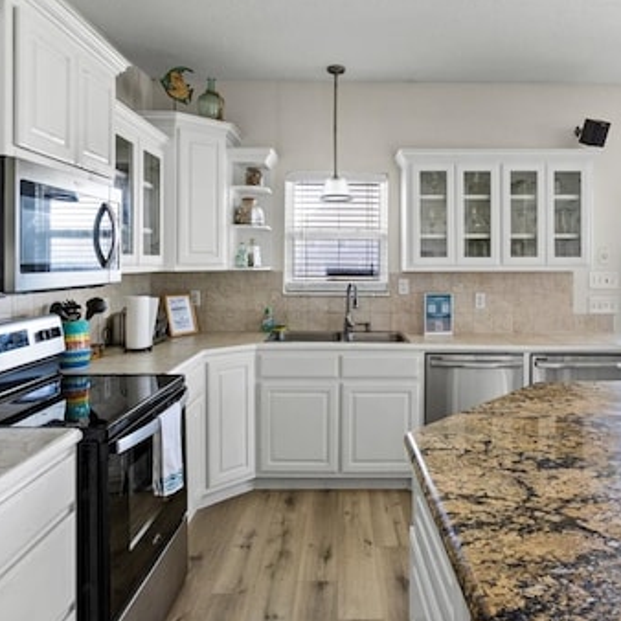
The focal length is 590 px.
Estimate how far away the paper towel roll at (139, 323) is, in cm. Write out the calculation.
Endpoints: (142, 295), (139, 351)
Actual size ≈ 29.5 cm
Size in pixels = √((142 - 139)² + (351 - 295)²) = 56 px
Distance from the camera = focal length × actual size / size in pixels = 590 × 29.5 / 56 = 310.8 cm
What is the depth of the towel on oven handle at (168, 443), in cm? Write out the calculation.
Endpoints: (168, 407), (168, 497)
Actual size ≈ 32.5 cm
Size in pixels = 497 - 407 = 90 px
Distance from the camera = focal length × actual size / size in pixels = 590 × 32.5 / 90 = 213.1 cm
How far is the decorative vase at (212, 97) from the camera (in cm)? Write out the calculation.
Endpoints: (210, 77), (210, 119)
Actual size ≈ 25.7 cm
Size in pixels = 119 - 77 = 42 px
Distance from the camera = focal length × actual size / size in pixels = 590 × 25.7 / 42 = 361.0 cm
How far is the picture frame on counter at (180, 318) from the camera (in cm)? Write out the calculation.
Endpoints: (177, 294), (184, 335)
Actual size ≈ 26.7 cm
Size in pixels = √((184 - 177)² + (335 - 294)²) = 42 px
Distance from the camera = focal length × actual size / size in pixels = 590 × 26.7 / 42 = 375.1 cm
